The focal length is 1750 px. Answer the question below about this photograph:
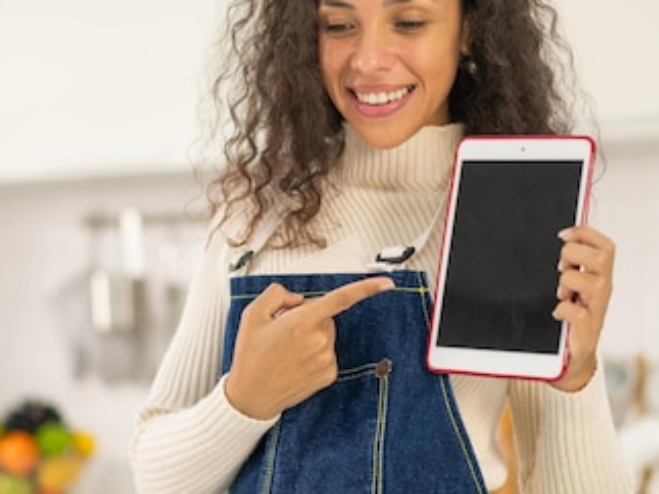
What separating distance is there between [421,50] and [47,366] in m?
2.75

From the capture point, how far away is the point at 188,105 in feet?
11.7

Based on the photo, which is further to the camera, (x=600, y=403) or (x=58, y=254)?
(x=58, y=254)

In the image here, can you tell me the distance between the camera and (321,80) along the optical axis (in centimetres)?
147

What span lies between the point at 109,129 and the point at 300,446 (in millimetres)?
2384

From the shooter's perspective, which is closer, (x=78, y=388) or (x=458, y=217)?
(x=458, y=217)

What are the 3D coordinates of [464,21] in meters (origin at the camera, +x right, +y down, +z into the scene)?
(0.11, -0.19, 1.48)

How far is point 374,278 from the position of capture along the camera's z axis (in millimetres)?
1325

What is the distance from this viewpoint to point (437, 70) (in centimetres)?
143

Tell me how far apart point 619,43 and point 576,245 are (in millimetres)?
2017

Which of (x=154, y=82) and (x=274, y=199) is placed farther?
(x=154, y=82)

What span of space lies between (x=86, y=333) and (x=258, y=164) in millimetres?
2529

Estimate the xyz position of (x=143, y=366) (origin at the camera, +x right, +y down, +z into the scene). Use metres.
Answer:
(-0.41, 0.27, 3.91)

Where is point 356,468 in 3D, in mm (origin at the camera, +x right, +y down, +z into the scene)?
(20, 165, 1306)

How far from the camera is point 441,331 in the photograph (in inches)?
53.2

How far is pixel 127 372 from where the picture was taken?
3922 millimetres

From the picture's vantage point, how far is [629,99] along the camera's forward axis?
322 centimetres

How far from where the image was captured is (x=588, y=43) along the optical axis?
10.7 ft

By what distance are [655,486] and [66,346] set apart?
56.1 inches

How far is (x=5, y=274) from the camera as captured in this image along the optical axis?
411 cm

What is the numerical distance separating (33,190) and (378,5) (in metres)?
2.76
